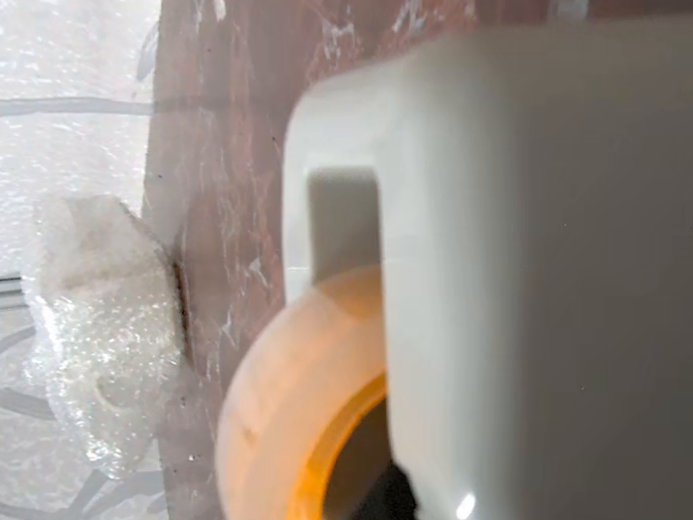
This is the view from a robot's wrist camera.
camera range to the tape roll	3 inches
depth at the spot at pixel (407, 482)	3 inches
